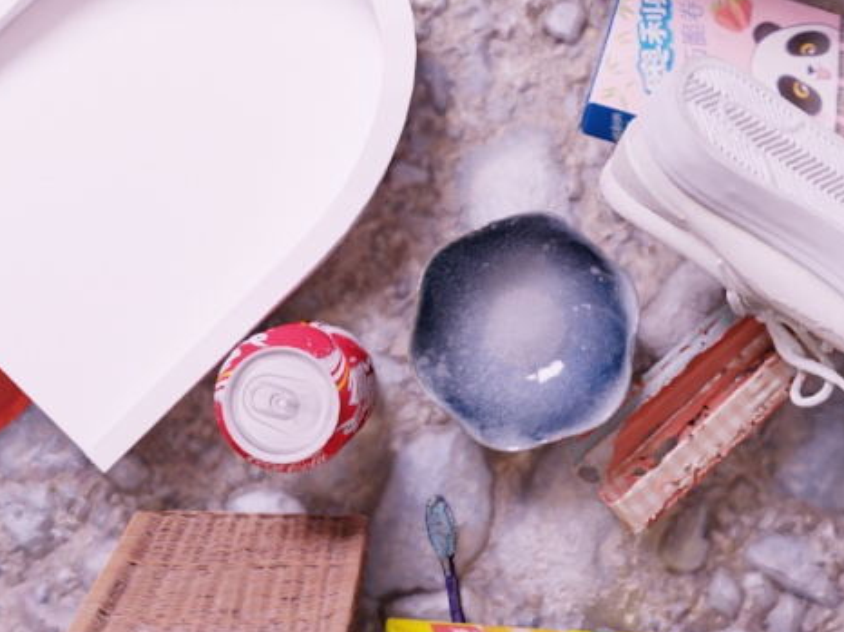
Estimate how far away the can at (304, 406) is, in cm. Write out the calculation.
Edge pixels: (213, 397), (376, 397)
Physical span ≈ 7.5 cm
Span in the image = 376 - 213 = 163 px
Focal length ≈ 1660 px
Depth = focal length · physical span / span in the image = 1660 · 7.5 / 163 = 76.4 cm
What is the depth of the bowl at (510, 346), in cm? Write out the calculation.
Edge pixels: (526, 212), (526, 450)
Physical span ≈ 11.3 cm
Span in the image = 450 - 212 = 238 px
Depth = focal length · physical span / span in the image = 1660 · 11.3 / 238 = 78.8 cm
